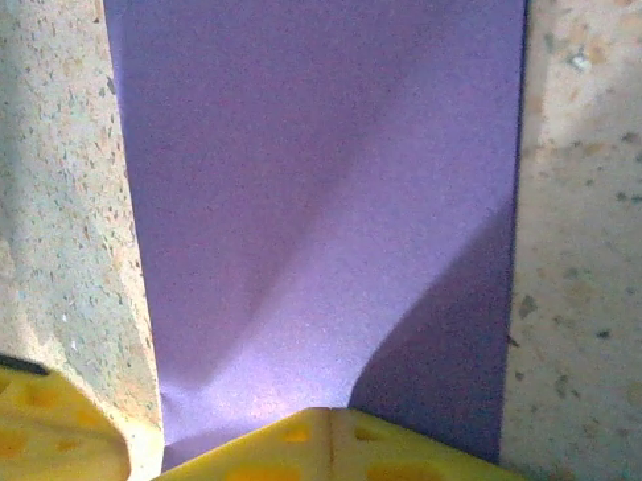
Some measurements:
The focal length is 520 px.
- Distance (the surface at x=131, y=418, the surface at x=193, y=155): 10.2 centimetres
- larger camera distance the surface at x=535, y=356 or the surface at x=193, y=155: The surface at x=193, y=155
- distance camera to the surface at x=521, y=173: 6.0 centimetres
- the surface at x=511, y=290 compared to the surface at x=231, y=374, nearer: The surface at x=511, y=290
- the surface at x=131, y=418 depth estimate: 16.7 centimetres
- depth of the surface at x=431, y=177: 6.9 centimetres
